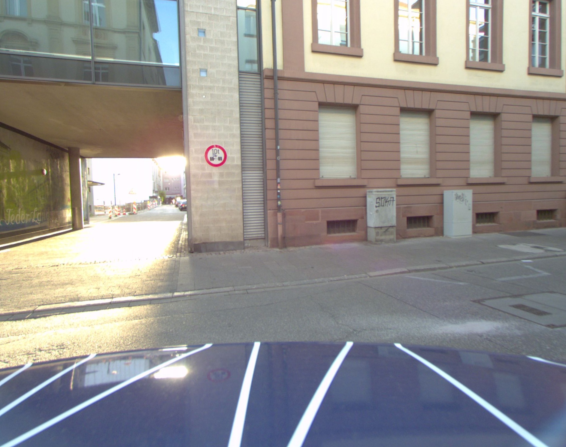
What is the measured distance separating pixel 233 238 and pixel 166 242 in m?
3.95

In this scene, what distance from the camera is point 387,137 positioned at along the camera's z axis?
8270 millimetres

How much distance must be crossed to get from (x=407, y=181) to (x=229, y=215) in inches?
226

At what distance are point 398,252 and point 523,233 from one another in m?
5.78

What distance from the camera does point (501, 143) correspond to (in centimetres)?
981

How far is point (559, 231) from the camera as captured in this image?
10824 millimetres

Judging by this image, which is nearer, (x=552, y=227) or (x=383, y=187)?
(x=383, y=187)

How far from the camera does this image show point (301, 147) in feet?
24.2

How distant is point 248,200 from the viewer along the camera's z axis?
7.32 m

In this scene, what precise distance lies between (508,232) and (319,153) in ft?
24.0

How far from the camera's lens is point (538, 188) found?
1048cm

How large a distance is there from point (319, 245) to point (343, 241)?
2.43 ft

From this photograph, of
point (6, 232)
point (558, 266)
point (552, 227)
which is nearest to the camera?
point (558, 266)

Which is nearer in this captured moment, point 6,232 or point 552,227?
point 6,232

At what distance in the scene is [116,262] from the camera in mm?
6563

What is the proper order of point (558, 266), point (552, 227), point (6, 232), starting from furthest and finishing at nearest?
point (552, 227), point (6, 232), point (558, 266)

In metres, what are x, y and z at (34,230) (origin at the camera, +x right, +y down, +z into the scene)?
(-10.31, 0.30, 10.37)

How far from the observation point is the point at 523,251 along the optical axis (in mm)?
8027

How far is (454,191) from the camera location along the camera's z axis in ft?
30.4

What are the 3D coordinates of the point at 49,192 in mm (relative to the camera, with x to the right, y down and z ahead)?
(-10814, -1393, 11518)

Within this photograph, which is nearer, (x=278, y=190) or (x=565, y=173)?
(x=278, y=190)

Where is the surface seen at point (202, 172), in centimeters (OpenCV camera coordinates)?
(-207, -130, 664)

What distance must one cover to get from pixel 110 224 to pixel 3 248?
8750mm
